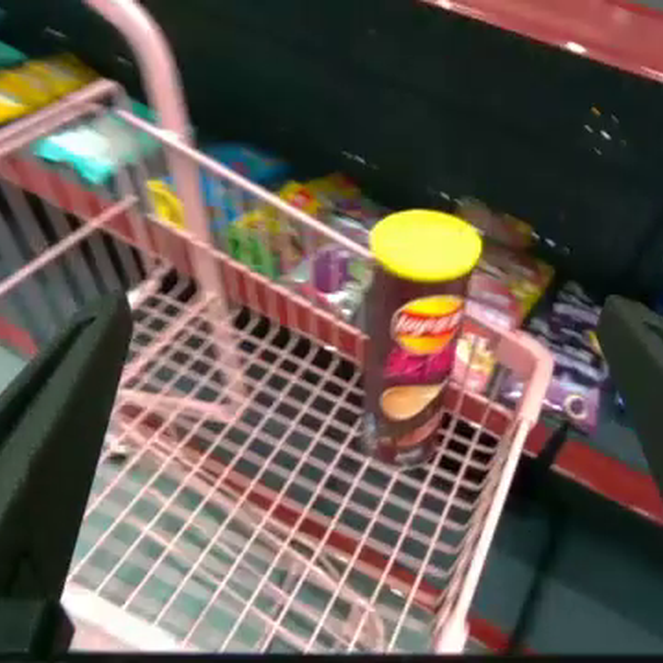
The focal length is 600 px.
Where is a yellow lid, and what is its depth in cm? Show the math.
Location: (424, 242)
Edge pixels: (371, 246), (481, 246)
Apparent span = 481 - 371 = 110 px
Real span ≈ 7.0 cm
Depth = focal length * real span / apparent span = 600 * 7.0 / 110 = 38.2 cm
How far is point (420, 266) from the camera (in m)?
0.368
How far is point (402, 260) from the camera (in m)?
0.371
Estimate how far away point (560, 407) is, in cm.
67.8
